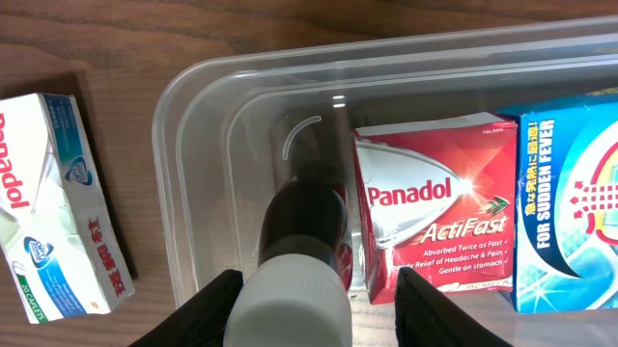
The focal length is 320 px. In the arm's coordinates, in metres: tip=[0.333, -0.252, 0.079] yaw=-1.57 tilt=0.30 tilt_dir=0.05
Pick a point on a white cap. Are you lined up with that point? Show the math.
White cap: pixel (291, 311)
Spot straight below the gripper: (308, 285)
Error right in the picture ≈ -0.003 m
Error up in the picture ≈ 0.008 m (measured parallel to the ground, though from here the point appears below the landing spot)
Picture right, in the arm's axes = (cos(yaw), sin(yaw)) = (cos(-1.57), sin(-1.57)) = (0.001, -1.000)
Picture up, in the arm's axes = (-sin(yaw), cos(yaw)) = (1.000, 0.001)
Move = error right × picture right + error up × picture up = -0.003 × (0.001, -1.000) + 0.008 × (1.000, 0.001) = (0.008, 0.003) m
Goal = tip + move = (0.333, -0.252) + (0.008, 0.003) = (0.341, -0.249) m
Length of the move = √(0.008² + 0.003²) = 0.009 m
Lined up (within 0.02 m)? 0.009 < 0.02, so yes
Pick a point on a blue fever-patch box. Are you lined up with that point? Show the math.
Blue fever-patch box: pixel (565, 276)
Spot straight below the gripper: (308, 285)
Error right in the picture ≈ 0.123 m
Error up in the picture ≈ -0.022 m (measured parallel to the ground, though from here the point appears above the landing spot)
Picture right, in the arm's axes = (cos(yaw), sin(yaw)) = (cos(-1.57), sin(-1.57)) = (0.001, -1.000)
Picture up, in the arm's axes = (-sin(yaw), cos(yaw)) = (1.000, 0.001)
Move = error right × picture right + error up × picture up = 0.123 × (0.001, -1.000) + (-0.022) × (1.000, 0.001) = (-0.022, -0.123) m
Goal = tip + move = (0.333, -0.252) + (-0.022, -0.123) = (0.311, -0.375) m
Length of the move = √((-0.022)² + (-0.123)²) = 0.125 m
Lined up (within 0.02 m)? 0.125 ≥ 0.02, so no
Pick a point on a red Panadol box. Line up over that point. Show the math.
Red Panadol box: pixel (436, 164)
Spot straight below the gripper: (308, 285)
Error right in the picture ≈ 0.054 m
Error up in the picture ≈ 0.032 m
Picture right, in the arm's axes = (cos(yaw), sin(yaw)) = (cos(-1.57), sin(-1.57)) = (0.001, -1.000)
Picture up, in the arm's axes = (-sin(yaw), cos(yaw)) = (1.000, 0.001)
Move = error right × picture right + error up × picture up = 0.054 × (0.001, -1.000) + 0.032 × (1.000, 0.001) = (0.032, -0.054) m
Goal = tip + move = (0.333, -0.252) + (0.032, -0.054) = (0.365, -0.306) m
Length of the move = √(0.032² + (-0.054)²) = 0.063 m
Lined up before the move (within 0.02 m)? 0.063 ≥ 0.02, so no
